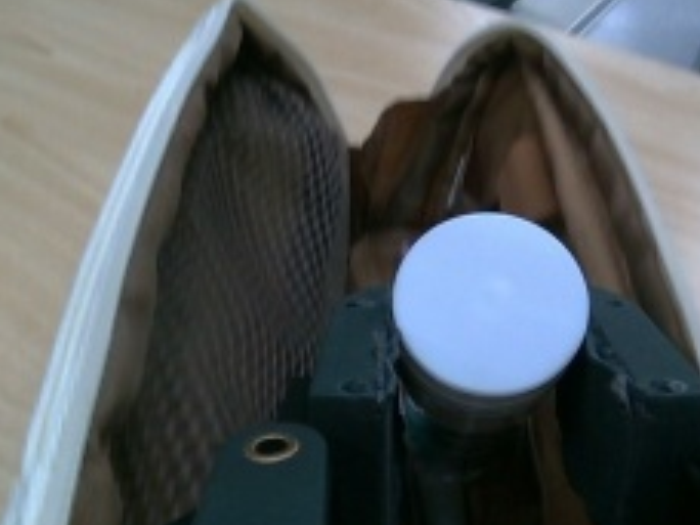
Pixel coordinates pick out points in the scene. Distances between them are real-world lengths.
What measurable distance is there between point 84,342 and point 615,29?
190.9cm

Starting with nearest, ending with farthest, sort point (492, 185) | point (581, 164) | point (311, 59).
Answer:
point (581, 164)
point (492, 185)
point (311, 59)

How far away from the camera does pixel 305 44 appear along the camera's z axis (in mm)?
386

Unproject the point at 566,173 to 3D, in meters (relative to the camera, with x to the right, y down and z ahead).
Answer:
(0.046, -0.019, 0.138)

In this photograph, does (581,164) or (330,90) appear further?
(330,90)

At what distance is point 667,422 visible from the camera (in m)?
0.069

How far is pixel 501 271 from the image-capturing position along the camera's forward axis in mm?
87

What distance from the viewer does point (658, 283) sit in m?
0.086

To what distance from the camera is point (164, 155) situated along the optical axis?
122 millimetres

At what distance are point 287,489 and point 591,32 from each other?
1884mm

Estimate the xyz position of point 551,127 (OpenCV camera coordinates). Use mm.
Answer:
(46, -31, 150)

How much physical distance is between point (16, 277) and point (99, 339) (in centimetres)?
19.1

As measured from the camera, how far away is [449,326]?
0.084 meters

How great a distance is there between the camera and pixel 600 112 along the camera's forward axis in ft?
0.446

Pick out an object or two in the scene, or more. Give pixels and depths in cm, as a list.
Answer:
- open white pouch (136, 283): 10.3 cm
- flat white cap (489, 302): 8.5 cm

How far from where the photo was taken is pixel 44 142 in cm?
32.2

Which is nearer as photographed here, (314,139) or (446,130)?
(314,139)

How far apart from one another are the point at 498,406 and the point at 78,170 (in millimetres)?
268
